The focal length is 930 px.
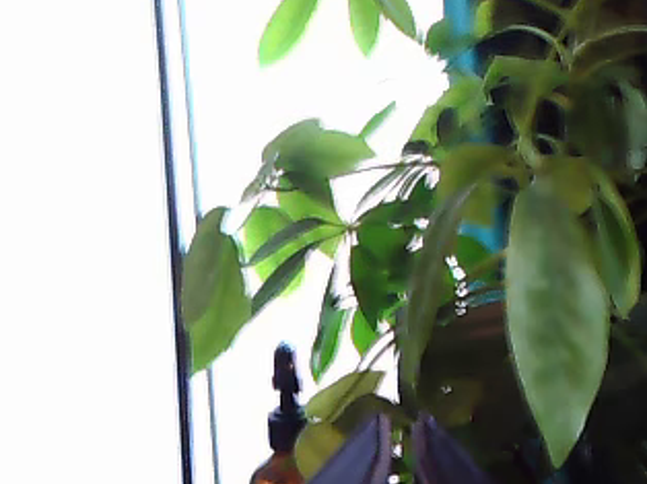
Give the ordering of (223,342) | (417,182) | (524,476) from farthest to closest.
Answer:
(417,182) > (223,342) > (524,476)

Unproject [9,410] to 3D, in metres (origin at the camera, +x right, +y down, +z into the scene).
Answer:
(-0.164, 0.089, 0.505)

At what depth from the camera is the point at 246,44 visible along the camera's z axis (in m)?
0.62

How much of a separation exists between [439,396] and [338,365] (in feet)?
0.58

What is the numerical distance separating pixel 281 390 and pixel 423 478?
0.51 meters

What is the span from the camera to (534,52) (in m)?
0.58

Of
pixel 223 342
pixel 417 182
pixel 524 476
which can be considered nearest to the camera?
pixel 524 476

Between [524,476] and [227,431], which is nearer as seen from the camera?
[524,476]

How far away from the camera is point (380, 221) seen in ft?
1.95

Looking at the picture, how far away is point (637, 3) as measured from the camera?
51.9 centimetres

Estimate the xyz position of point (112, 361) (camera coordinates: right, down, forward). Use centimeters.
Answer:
(-11.0, 6.3, 50.0)

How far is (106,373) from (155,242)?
0.07 metres

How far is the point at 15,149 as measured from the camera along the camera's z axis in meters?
0.49

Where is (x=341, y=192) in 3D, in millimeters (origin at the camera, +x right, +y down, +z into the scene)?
(11, -32, 597)

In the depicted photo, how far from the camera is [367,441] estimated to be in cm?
11.9

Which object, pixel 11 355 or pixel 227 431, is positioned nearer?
pixel 11 355

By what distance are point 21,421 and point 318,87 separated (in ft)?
0.92

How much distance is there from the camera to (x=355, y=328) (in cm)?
63.7

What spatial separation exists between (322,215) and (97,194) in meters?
0.14

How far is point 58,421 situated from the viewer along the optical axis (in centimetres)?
50.4

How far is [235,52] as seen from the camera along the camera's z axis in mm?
627

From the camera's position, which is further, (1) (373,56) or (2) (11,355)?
(1) (373,56)

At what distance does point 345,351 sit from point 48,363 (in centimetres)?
21.3
